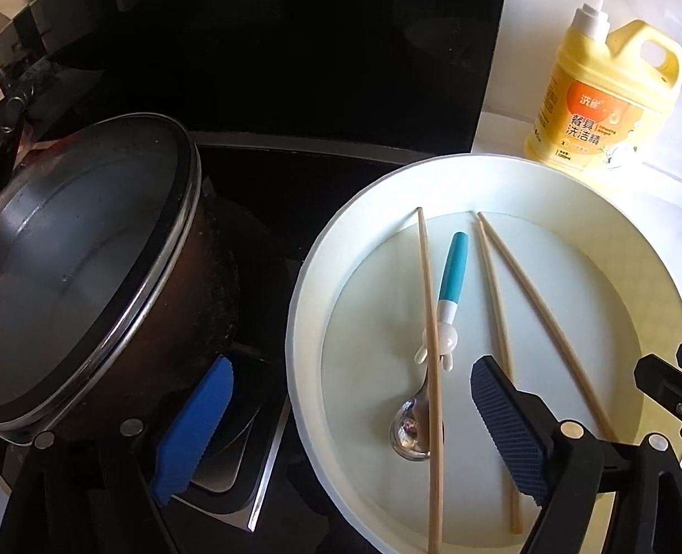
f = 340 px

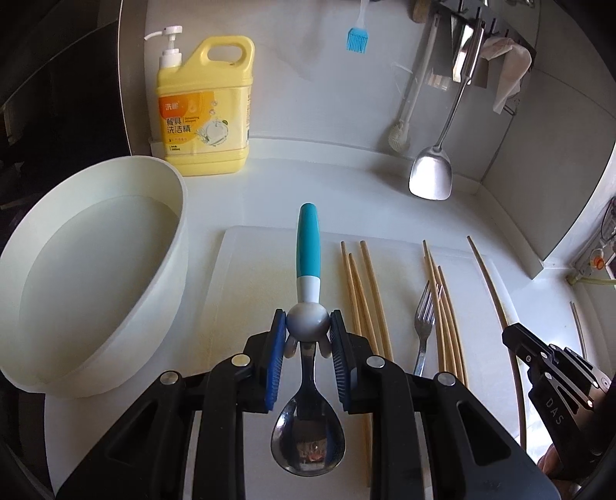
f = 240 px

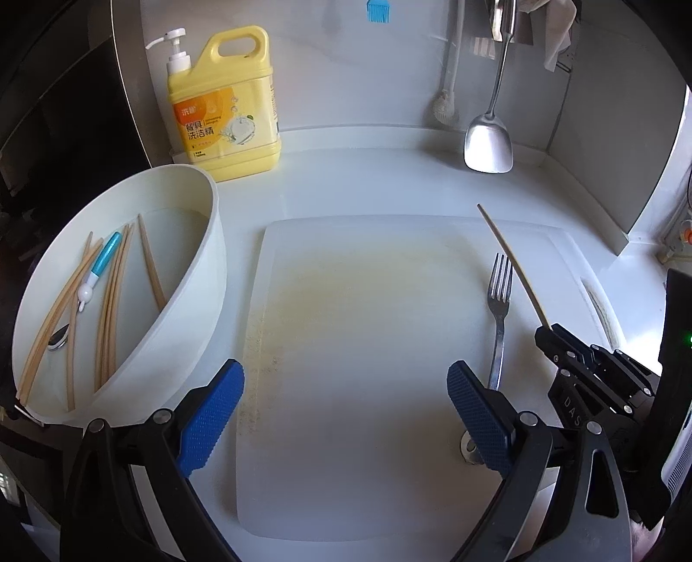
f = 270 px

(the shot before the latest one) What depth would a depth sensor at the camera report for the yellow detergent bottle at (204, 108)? 24.7 cm
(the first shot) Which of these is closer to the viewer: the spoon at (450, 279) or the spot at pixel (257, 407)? the spot at pixel (257, 407)
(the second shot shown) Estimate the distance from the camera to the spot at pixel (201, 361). 15.8 cm
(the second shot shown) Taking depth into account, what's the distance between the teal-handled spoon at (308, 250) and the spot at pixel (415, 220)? 26.6 cm
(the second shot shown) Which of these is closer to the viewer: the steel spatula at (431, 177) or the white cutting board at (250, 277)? the white cutting board
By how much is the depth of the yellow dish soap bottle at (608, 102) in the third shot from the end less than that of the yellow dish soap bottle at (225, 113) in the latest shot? 4.8 cm
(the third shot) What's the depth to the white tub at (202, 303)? 15.5 cm
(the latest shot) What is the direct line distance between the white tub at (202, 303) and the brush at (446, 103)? 43.0 cm
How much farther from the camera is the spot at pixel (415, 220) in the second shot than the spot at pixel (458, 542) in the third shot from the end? 18.5 cm
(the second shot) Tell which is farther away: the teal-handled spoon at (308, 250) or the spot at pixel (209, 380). the teal-handled spoon at (308, 250)
